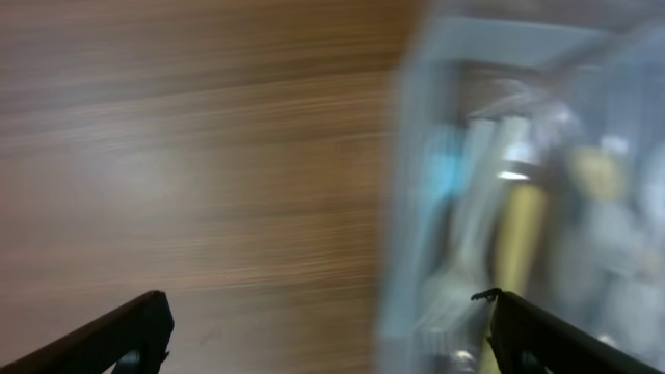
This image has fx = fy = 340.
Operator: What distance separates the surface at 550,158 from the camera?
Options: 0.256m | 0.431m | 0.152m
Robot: 0.256m
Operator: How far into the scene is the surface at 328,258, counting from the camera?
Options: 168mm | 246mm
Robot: 246mm
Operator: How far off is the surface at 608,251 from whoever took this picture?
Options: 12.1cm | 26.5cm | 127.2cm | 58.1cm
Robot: 26.5cm
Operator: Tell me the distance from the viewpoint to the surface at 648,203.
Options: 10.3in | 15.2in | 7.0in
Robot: 10.3in
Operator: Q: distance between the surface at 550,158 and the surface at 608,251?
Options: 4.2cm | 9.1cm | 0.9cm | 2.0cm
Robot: 9.1cm
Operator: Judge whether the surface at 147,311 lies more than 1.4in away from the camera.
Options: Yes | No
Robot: Yes
